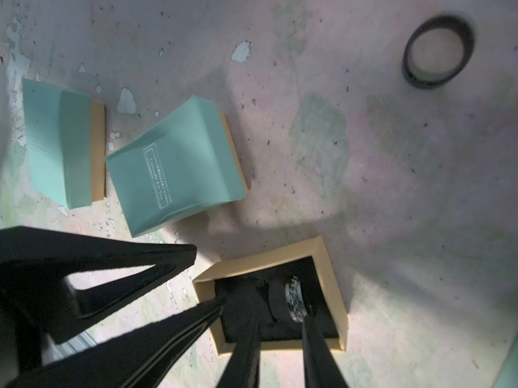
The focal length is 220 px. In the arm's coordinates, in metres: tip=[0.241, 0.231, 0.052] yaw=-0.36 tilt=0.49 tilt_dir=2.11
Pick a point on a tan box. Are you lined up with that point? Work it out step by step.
Tan box: at (329, 283)
Where the gripper would land: (291, 298)
Gap right in the picture ≈ 0.019 m
Gap up in the picture ≈ 0.010 m
Picture right, in the arm's axes = (cos(yaw), sin(yaw)) = (cos(-0.36), sin(-0.36)) = (0.936, -0.352)
Picture up, in the arm's axes = (-sin(yaw), cos(yaw)) = (0.352, 0.936)
Move = gap right × picture right + gap up × picture up = 0.019 × (0.936, -0.352) + 0.010 × (0.352, 0.936) = (0.021, 0.003) m
New position = tip + move = (0.241, 0.231) + (0.021, 0.003) = (0.262, 0.234) m
Length of the move = √(0.021² + 0.003²) = 0.021 m
Lined up (within 0.02 m)? 0.021 ≥ 0.02, so no
